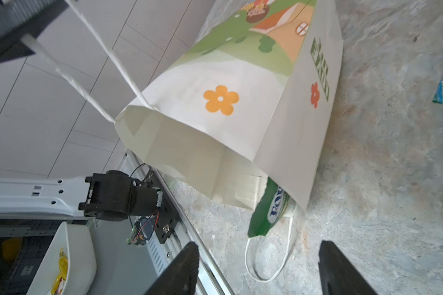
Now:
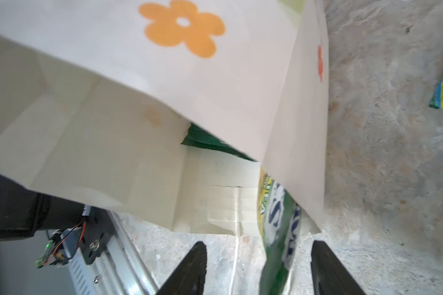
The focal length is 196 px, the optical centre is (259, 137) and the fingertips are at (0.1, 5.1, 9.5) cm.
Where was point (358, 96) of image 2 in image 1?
[373, 98]
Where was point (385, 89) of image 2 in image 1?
[396, 91]
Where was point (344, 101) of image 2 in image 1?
[361, 104]
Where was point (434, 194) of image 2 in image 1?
[442, 176]
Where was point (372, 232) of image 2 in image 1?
[387, 210]
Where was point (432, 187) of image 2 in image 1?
[440, 170]
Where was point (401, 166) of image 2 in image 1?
[412, 153]
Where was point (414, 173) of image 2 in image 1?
[423, 159]
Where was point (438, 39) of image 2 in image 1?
[442, 44]
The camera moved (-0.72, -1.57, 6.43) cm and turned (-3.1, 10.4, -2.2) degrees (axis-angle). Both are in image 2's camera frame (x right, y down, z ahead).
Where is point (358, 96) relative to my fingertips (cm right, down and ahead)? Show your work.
Match in image 1: (373, 98)
Lens distortion: small
With the camera's turn undone = (373, 98) rotated by (3.1, -10.4, 2.2) degrees = (332, 94)
Disparity in x = 332 - 358 = -26 px
Pixels from centre = 332 - 259 = 73 px
Depth = (focal length × move right - pixels from centre × move ahead) / disparity = (196 × (-0.72) - 73 × 6.43) / (-26) = (-141.12 - 469.39) / (-26) = -610.51 / (-26) = 23.5 cm
Right of the camera ≈ 11.9 cm
Down from the camera ≈ -4.6 cm
Offset = (right, down, depth) - fingertips = (11.9, -4.6, 23.5) - (0.1, 5.1, 9.5) = (11.8, -9.7, 14.0) cm
Between the fingers? no
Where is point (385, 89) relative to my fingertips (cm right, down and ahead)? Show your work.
Match in image 1: (396, 91)
Lens distortion: small
With the camera's turn undone = (396, 91) rotated by (3.1, -10.4, 2.2) degrees = (351, 89)
Disparity in x = 351 - 385 = -34 px
Pixels from centre = 351 - 259 = 92 px
Depth = (focal length × move right - pixels from centre × move ahead) / disparity = (196 × (-0.72) - 92 × 6.43) / (-34) = (-141.12 - 591.56) / (-34) = -732.68 / (-34) = 21.5 cm
Right of the camera ≈ 13.8 cm
Down from the camera ≈ -4.9 cm
Offset = (right, down, depth) - fingertips = (13.8, -4.9, 21.5) - (0.1, 5.1, 9.5) = (13.7, -10.0, 12.0) cm
Between the fingers? no
